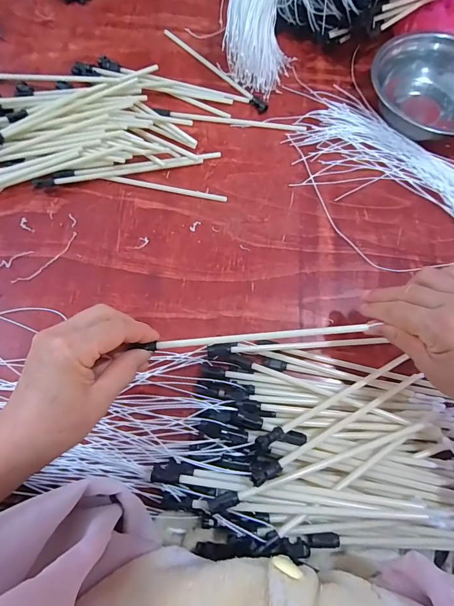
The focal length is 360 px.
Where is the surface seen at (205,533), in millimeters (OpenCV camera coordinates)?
(-18, 190, 301)

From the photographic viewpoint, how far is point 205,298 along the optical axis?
1.293 feet

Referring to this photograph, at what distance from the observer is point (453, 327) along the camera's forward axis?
0.852 feet

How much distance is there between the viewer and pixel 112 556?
21.9 cm

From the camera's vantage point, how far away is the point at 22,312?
0.39 metres

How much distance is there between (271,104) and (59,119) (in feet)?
0.89

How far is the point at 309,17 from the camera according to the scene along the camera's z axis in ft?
1.60

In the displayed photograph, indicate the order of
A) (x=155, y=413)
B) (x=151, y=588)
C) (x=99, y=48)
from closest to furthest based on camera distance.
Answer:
1. (x=151, y=588)
2. (x=155, y=413)
3. (x=99, y=48)

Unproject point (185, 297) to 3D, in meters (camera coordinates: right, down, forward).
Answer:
(-0.046, -0.006, 0.396)

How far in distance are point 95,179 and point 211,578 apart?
41.1cm

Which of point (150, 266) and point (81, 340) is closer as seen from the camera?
point (81, 340)

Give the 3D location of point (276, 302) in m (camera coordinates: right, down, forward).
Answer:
(0.053, -0.001, 0.396)

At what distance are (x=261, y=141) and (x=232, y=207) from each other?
0.10 meters

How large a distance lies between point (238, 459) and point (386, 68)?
0.49 meters

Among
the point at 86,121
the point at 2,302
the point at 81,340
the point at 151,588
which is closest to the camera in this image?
the point at 151,588

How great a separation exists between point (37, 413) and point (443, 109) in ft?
1.96

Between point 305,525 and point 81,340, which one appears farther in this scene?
point 305,525

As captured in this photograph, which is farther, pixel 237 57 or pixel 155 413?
pixel 237 57

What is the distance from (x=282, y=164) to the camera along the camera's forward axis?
0.45 m

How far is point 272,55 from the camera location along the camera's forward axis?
0.44 m

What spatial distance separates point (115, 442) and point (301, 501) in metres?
0.17

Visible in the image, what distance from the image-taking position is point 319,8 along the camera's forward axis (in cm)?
48.3

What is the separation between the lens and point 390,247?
0.42m
